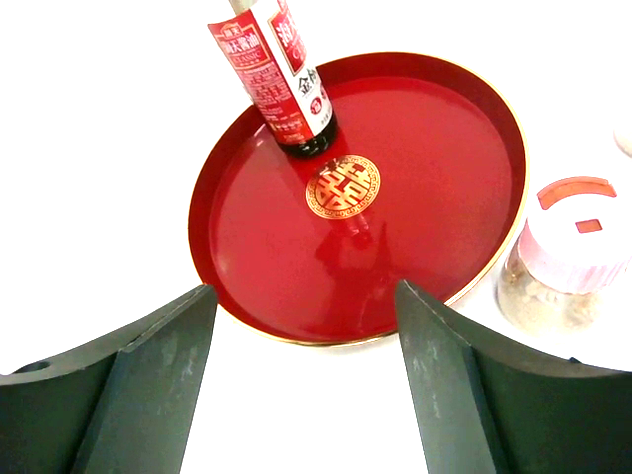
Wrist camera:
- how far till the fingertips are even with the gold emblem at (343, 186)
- approximately 184 mm
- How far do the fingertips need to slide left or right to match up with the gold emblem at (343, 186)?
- right 29 mm
